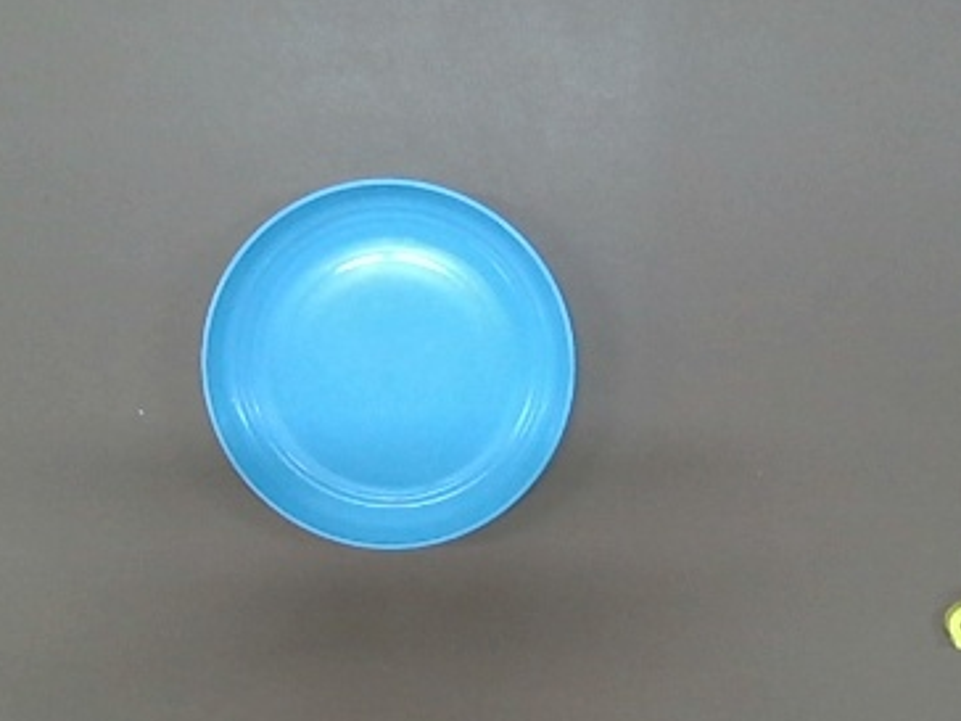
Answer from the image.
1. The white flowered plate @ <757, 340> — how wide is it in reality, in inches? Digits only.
no white flowered plate in view
